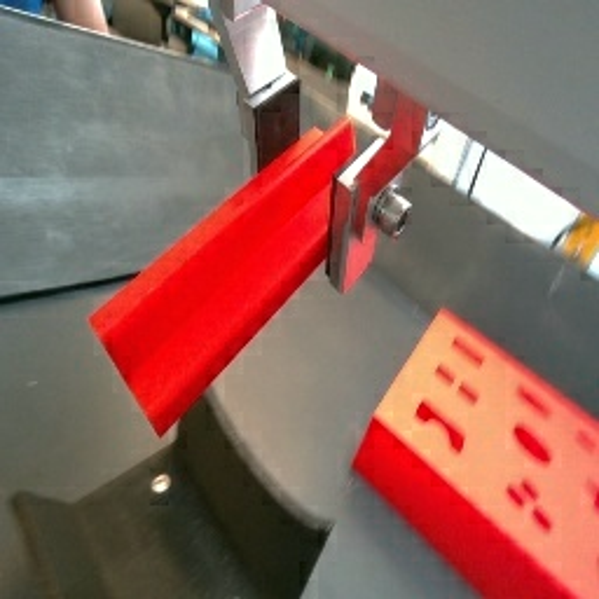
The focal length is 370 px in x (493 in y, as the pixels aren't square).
**Question:** Looking at this photo, what's the depth of the spot at pixel <586, 305>?
**Answer:** 45.6 cm.

**Question:** Measure how much further back the spot at pixel <54, 157> is relative to the spot at pixel <47, 459>.
**Answer:** 11.3 cm.

**Question:** Is it the case that the spot at pixel <143, 497> is closer to the camera than the spot at pixel <310, 380>?
**Answer:** Yes.

**Question:** the depth at the spot at pixel <553, 422>?
**Answer:** 37.7 cm.

**Question:** Distance between the spot at pixel <501, 298> and the spot at pixel <143, 497> please
**Answer:** 48.5 cm.

